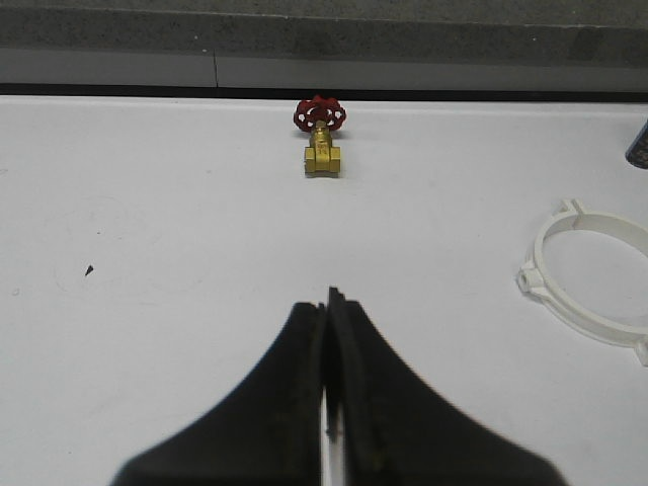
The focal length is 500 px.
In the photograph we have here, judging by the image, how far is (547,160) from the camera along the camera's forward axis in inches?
20.05

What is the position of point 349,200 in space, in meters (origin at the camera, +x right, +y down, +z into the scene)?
(0.023, -0.018, 0.456)

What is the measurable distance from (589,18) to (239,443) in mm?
579

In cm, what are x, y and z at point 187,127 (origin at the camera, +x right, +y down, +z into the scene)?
(-14.1, -9.6, 51.2)

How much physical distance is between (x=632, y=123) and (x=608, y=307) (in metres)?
0.274

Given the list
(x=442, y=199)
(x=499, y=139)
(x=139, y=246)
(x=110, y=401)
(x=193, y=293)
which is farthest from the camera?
(x=499, y=139)

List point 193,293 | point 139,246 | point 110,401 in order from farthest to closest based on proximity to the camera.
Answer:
point 139,246 > point 193,293 > point 110,401

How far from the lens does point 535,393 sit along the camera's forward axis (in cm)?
34.3

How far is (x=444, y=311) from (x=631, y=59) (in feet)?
1.219

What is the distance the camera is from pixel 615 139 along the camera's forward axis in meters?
0.540

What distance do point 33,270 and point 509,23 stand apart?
0.481 meters

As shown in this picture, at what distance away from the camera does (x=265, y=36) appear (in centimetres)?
49.1

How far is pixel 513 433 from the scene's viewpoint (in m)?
0.324

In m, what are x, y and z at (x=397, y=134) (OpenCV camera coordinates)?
(0.077, -0.091, 0.525)

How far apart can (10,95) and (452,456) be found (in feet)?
1.967

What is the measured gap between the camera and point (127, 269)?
390mm

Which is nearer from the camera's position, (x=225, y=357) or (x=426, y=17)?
(x=225, y=357)

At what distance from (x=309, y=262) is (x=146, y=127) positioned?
0.769ft

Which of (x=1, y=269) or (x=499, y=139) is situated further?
(x=499, y=139)

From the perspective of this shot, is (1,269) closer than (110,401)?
No

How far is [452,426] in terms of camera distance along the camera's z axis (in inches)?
2.71

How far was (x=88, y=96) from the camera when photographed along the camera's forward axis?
53.2 cm

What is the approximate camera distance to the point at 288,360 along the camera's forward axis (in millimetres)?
91
